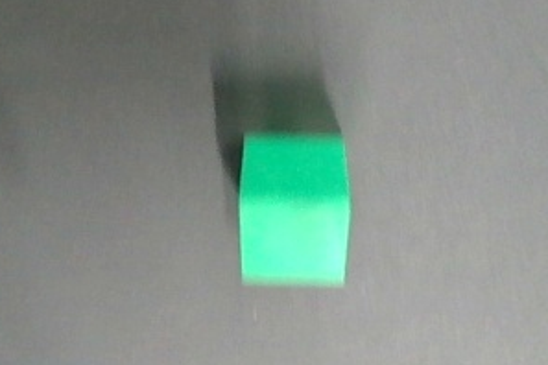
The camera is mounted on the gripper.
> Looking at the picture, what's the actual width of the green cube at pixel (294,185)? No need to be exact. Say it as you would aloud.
thirty-four millimetres
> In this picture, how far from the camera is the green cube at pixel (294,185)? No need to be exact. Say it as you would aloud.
two hundred twenty-eight millimetres
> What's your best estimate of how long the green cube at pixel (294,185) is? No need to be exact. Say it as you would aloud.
fifty millimetres
